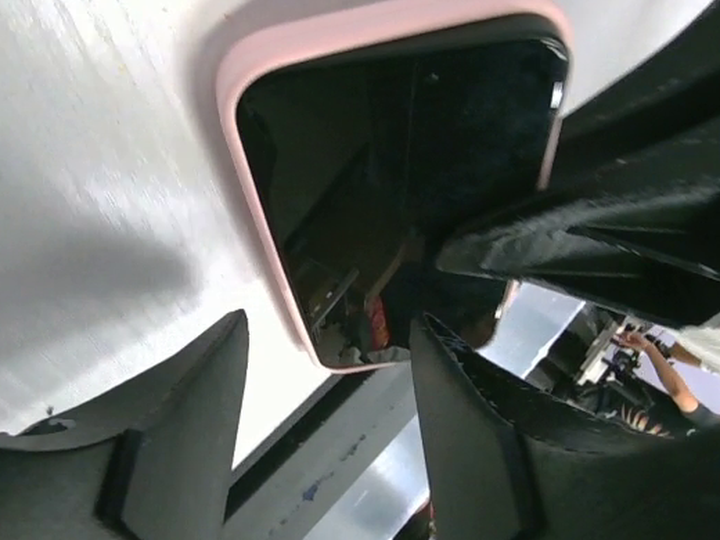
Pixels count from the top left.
Which one is farther, camera-wise: the spot at pixel (382,327) or the spot at pixel (508,216)?
spot at pixel (382,327)
I'd like the distance from the camera to the spot at pixel (147,173). In centimetres, please. Just the number.
11
Find the distance between the spot at pixel (147,173) and the spot at pixel (382,327). In centimetres, please. Just the number.
10
Is the spot at pixel (454,399) nearer to the camera than the spot at pixel (357,198), or the other way round?
spot at pixel (454,399)
What depth does the camera see the spot at pixel (675,240) at? In centimetres, please. Just the number.
14
The spot at pixel (357,198) to the spot at pixel (194,471), how far? In centimetres, please. Just the number.
7
